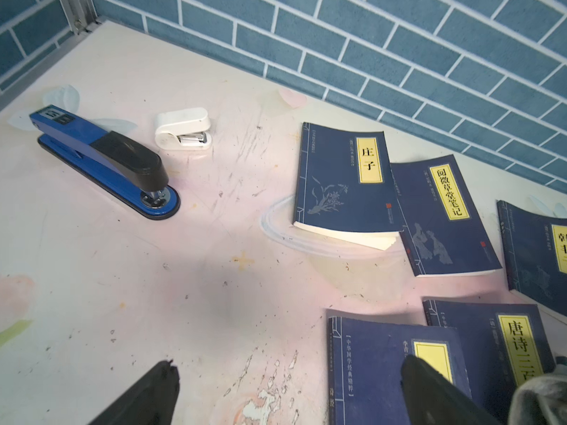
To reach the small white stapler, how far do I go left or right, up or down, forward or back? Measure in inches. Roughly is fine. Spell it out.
left five inches, up two inches, forward nine inches
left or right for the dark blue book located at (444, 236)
right
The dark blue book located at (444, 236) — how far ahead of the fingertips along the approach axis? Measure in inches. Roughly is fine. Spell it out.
nine inches
